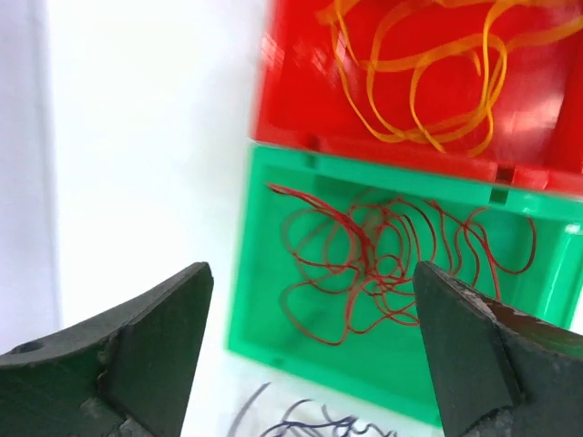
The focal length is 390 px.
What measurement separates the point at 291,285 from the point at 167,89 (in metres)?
0.188

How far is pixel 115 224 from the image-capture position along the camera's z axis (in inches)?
14.22

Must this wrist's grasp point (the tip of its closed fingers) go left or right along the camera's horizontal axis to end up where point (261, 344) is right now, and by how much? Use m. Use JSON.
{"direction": "left", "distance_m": 0.024}

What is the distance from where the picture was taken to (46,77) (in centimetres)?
37.3

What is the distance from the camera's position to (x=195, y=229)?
12.89 inches

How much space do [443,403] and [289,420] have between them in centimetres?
21.7

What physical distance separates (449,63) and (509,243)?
0.115m

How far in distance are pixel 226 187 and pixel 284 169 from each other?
0.356ft

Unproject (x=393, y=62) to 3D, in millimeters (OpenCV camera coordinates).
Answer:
(65, -98, 243)

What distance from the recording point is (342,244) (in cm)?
26.8

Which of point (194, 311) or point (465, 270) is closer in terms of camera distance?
point (194, 311)

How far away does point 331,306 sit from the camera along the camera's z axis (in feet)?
0.894

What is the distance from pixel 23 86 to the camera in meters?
0.378

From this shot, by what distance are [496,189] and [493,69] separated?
0.314 feet

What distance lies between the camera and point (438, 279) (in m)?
0.117

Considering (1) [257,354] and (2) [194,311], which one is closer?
(2) [194,311]

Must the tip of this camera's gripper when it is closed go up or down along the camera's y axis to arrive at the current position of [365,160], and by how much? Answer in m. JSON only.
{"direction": "up", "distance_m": 0.047}

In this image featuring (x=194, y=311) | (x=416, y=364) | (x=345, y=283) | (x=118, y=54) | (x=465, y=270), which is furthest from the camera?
(x=118, y=54)

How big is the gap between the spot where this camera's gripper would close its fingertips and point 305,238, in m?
0.118

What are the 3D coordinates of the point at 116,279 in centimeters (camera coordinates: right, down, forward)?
(-15.9, 5.5, 36.9)

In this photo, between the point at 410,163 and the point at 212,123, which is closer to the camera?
the point at 410,163

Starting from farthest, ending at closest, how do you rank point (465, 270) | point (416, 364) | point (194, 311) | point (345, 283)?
1. point (345, 283)
2. point (465, 270)
3. point (416, 364)
4. point (194, 311)

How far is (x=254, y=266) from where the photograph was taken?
0.221m

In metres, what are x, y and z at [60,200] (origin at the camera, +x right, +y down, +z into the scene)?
(-0.218, -0.017, 0.385)

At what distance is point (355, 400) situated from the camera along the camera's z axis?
0.205m

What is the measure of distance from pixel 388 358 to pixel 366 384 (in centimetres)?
3.0

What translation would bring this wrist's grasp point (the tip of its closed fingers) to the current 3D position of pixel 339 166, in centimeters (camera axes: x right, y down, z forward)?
(1.6, -4.5, 4.3)
